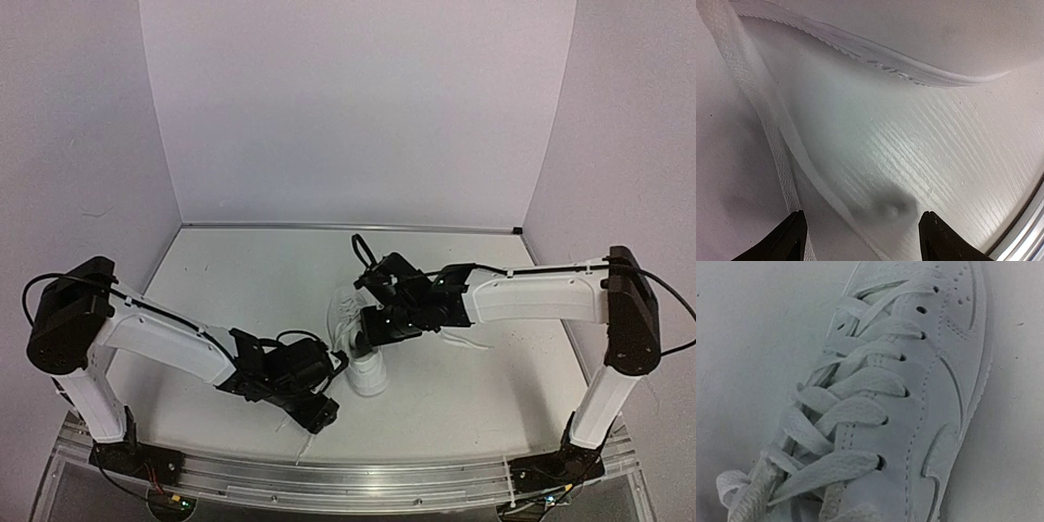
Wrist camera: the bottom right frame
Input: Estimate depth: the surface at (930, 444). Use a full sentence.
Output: The z-distance from the camera to the surface at (930, 444) is 132 mm.
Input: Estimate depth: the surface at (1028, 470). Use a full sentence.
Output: The z-distance from the camera to the surface at (1028, 470) is 178 mm.
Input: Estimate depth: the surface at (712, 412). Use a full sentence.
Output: The z-distance from the camera to the surface at (712, 412) is 237 mm.
